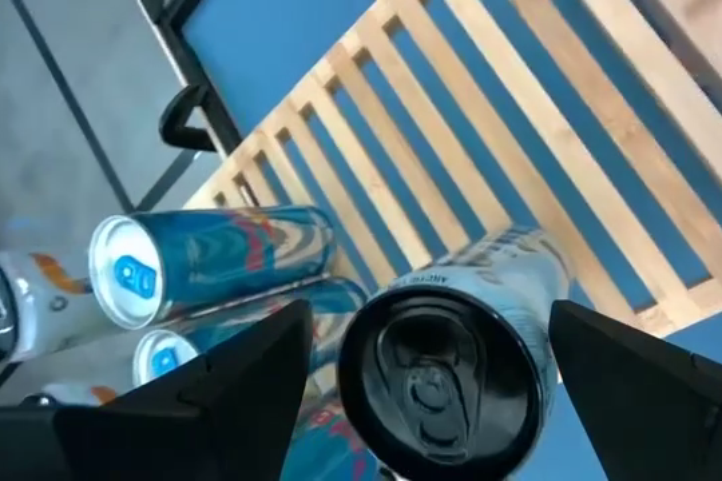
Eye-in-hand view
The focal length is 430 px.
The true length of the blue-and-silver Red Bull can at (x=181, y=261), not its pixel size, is 135 mm.
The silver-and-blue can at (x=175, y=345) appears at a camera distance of 183 mm.
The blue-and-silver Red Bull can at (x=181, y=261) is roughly 49 mm across.
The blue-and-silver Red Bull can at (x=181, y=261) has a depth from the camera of 194 mm.
